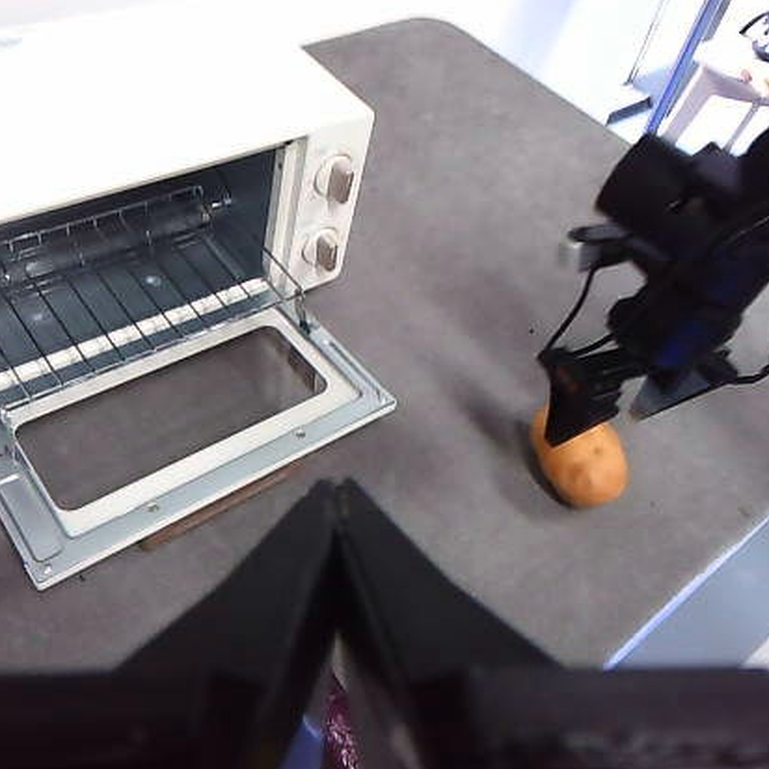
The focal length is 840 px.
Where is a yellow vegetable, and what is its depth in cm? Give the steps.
Location: (587, 473)
Opposite edges: (540, 466), (619, 438)
Size in pixels = √((619 - 540)² + (466 - 438)²) = 84 px
Physical size ≈ 6.4 cm
Distance = focal length · physical size / size in pixels = 840 · 6.4 / 84 = 64.0 cm
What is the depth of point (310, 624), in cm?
9.6
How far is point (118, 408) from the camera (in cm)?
66.3
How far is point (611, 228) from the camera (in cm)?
55.9
